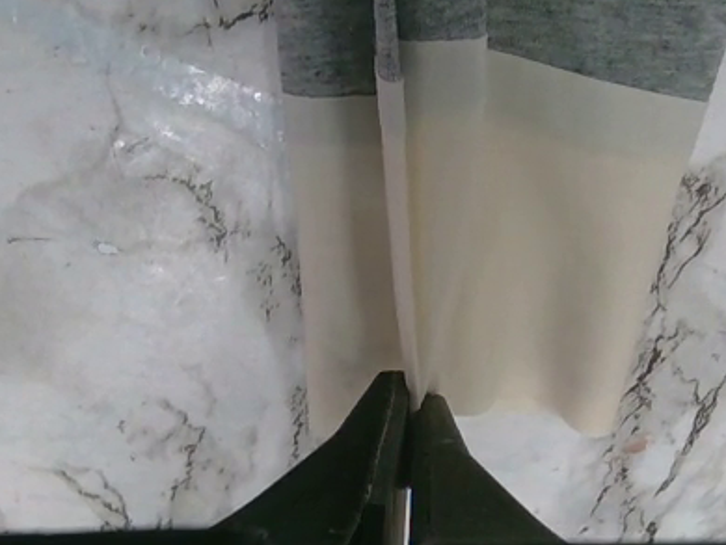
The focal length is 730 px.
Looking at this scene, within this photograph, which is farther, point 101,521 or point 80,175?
point 101,521

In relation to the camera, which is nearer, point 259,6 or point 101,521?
point 259,6

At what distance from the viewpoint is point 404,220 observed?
0.440ft

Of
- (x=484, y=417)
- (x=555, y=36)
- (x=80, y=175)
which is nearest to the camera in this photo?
(x=555, y=36)

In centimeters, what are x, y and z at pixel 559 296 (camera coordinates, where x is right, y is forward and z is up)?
(4.0, 14.4, -0.5)

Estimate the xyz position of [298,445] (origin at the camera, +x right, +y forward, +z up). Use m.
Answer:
(-0.015, 0.171, -0.041)

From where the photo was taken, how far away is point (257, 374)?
163 mm

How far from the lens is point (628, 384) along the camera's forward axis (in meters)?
0.165

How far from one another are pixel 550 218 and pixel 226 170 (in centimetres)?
6.2

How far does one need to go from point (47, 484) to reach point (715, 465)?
0.164 metres

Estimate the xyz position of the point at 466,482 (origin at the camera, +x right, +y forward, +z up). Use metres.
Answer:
(0.013, 0.089, -0.026)

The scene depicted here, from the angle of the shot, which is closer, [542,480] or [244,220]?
[244,220]

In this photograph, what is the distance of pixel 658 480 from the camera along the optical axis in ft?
0.585

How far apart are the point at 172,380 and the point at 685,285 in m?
0.115

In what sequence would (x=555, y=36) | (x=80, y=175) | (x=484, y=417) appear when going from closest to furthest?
(x=555, y=36), (x=80, y=175), (x=484, y=417)

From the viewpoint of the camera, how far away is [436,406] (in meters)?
0.130

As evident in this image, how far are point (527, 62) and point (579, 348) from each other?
6.0 cm

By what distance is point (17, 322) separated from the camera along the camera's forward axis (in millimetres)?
157

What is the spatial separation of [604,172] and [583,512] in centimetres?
9.6

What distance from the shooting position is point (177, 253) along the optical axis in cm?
15.1

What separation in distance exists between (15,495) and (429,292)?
11.1 cm

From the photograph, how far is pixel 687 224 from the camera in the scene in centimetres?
14.8

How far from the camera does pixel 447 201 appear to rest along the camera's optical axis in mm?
134
